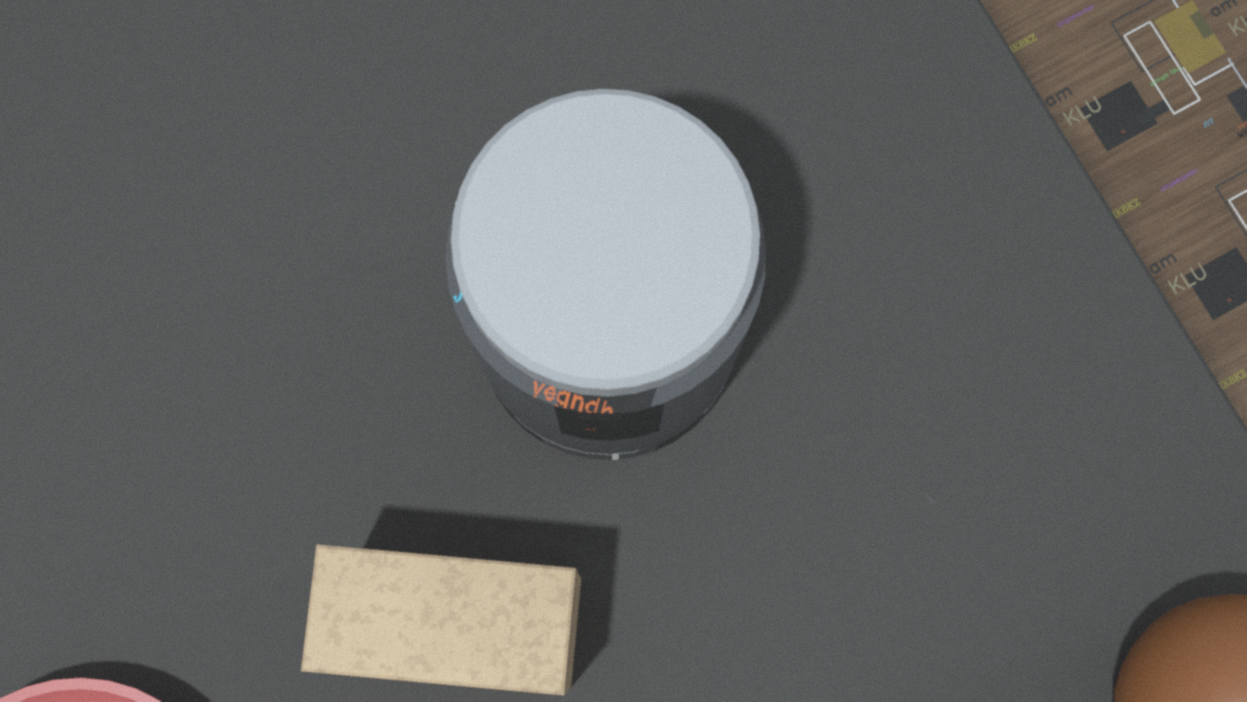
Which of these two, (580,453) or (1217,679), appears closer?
(1217,679)

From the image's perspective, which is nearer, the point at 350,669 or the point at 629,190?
the point at 629,190

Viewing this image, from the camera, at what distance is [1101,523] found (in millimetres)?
498

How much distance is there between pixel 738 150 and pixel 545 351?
0.538 feet

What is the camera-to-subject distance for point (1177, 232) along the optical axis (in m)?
1.290

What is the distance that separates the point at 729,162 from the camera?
1.263 ft

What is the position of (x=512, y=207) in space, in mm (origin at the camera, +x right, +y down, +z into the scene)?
(-26, -33, 383)

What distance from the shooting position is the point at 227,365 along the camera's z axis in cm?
50.5

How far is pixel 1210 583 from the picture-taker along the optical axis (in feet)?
1.624

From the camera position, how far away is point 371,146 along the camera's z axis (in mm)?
518

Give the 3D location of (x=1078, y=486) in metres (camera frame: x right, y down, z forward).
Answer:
(0.138, 0.041, 0.500)

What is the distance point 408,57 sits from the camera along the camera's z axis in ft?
1.716

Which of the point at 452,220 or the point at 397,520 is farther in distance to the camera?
the point at 397,520

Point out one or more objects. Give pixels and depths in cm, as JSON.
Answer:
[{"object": "jar", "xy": [606, 270], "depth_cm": 38.0}]

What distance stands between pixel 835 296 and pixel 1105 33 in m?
0.901

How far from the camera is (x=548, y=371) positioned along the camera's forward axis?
37.7 centimetres

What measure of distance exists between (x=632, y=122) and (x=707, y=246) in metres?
0.034
